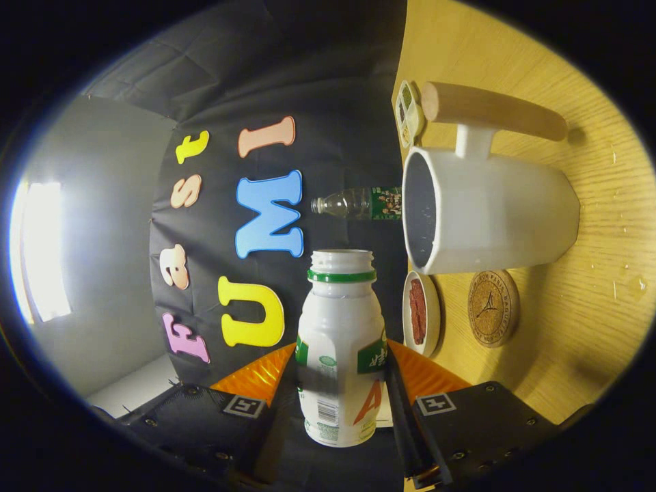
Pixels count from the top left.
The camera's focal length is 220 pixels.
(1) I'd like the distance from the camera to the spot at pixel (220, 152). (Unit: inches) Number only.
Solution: 35.2
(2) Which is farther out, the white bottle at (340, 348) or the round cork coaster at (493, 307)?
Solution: round cork coaster
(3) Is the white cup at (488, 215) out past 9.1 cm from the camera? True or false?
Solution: false
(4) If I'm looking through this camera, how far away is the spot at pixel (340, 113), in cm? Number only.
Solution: 77.6
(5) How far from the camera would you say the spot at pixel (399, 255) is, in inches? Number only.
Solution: 27.5
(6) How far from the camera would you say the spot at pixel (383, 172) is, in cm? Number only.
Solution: 72.9
